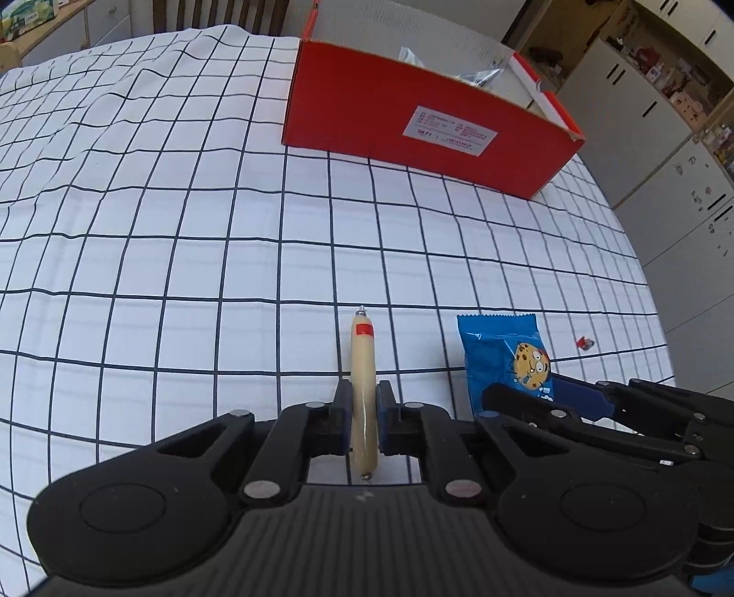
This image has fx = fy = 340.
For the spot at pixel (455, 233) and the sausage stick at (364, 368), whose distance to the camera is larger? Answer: spot at pixel (455, 233)
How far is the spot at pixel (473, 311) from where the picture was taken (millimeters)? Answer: 259
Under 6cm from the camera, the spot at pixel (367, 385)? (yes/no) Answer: no
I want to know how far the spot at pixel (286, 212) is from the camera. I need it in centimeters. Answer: 24.8
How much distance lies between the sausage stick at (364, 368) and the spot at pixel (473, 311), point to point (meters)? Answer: 0.139
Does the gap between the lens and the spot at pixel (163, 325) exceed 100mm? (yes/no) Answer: yes
